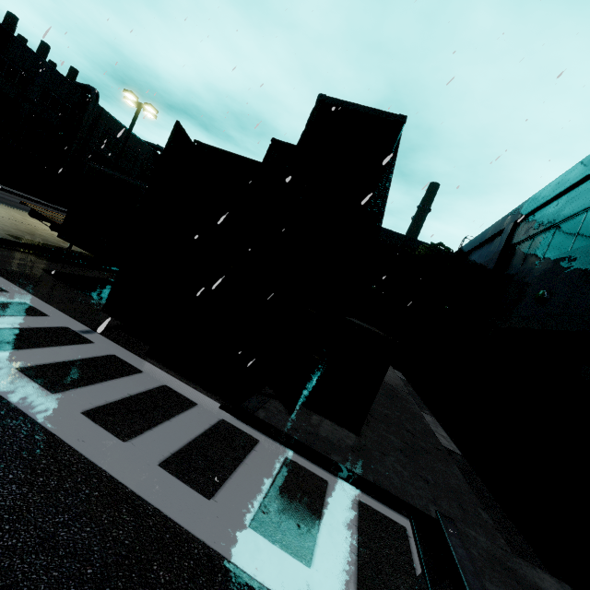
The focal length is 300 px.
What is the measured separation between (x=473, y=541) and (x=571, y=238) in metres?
9.80

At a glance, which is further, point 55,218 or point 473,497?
point 55,218

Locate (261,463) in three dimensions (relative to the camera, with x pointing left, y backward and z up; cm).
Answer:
(56, -488, -278)

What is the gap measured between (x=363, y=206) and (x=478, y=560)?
23.5ft

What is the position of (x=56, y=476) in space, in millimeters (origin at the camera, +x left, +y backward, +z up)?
(2542, -3146, -1932)

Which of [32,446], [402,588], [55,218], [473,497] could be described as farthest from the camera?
[55,218]

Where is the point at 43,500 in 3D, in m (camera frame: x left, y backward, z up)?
(2.43, -2.86, -1.99)

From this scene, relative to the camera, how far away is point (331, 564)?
3545 mm

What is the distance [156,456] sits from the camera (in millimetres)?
4020

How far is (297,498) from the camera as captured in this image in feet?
14.5

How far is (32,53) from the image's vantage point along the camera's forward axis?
106 feet

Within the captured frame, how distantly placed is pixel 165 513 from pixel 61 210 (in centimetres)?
4569

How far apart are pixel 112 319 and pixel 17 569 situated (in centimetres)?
700

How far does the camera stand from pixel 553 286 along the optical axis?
9227 mm

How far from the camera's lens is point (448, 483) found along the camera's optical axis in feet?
21.8

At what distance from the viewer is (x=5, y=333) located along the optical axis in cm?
537

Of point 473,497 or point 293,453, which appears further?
point 473,497

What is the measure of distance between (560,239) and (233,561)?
1308 cm

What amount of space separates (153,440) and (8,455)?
1.58m

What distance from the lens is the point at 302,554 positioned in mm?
3512

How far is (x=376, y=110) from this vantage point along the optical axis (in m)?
7.91

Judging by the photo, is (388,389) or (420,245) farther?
(420,245)

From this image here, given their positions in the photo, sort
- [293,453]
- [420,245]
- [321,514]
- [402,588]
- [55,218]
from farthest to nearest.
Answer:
[420,245], [55,218], [293,453], [321,514], [402,588]
